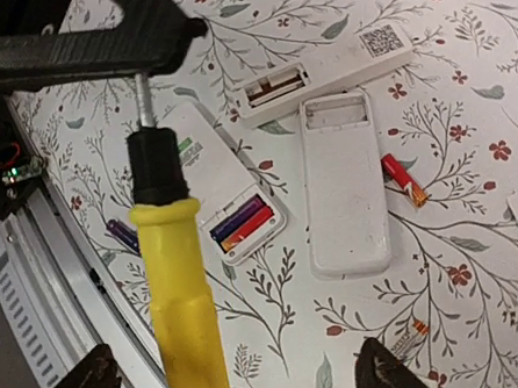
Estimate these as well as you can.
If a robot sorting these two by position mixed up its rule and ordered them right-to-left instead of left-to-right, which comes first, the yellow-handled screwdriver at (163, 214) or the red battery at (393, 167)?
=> The red battery
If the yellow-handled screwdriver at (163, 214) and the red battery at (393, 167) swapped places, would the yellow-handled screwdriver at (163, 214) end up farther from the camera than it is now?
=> Yes
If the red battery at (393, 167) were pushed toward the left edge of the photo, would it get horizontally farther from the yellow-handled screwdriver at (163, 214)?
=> No
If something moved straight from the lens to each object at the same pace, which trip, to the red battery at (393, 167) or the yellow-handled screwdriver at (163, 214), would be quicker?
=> The yellow-handled screwdriver
